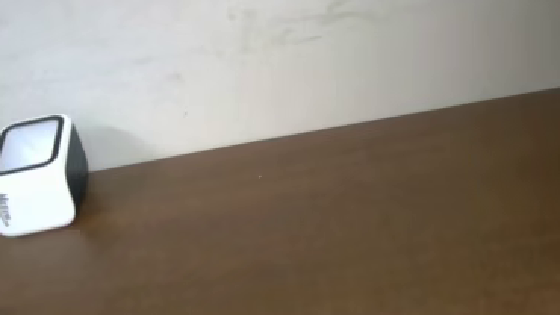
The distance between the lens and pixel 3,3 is 54.7cm.
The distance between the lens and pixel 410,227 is 41.1cm.
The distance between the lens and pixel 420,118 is 61.0cm.
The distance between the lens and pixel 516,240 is 37.6cm.
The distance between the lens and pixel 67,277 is 42.6cm.
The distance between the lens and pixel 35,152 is 52.0cm.
